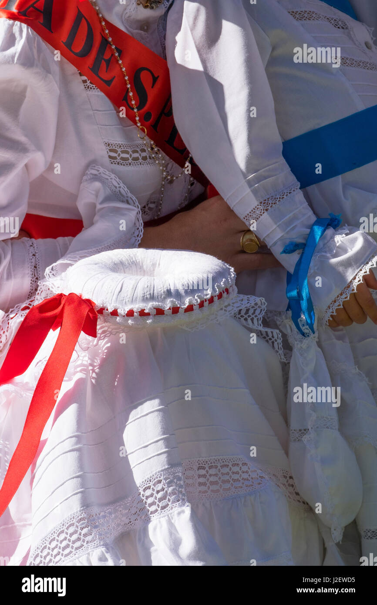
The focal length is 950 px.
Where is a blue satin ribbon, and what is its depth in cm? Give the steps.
Location: (301, 273)
Opposite edges: (299, 331), (317, 219)
Size in pixels = √((317 - 299)² + (331 - 219)²) = 113 px
Physical size ≈ 15.0 cm
Distance from the camera = focal length · physical size / size in pixels = 950 · 15.0 / 113 = 126.1 cm
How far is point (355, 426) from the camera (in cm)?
122.0
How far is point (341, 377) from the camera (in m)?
1.255
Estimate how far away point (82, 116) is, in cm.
134.1
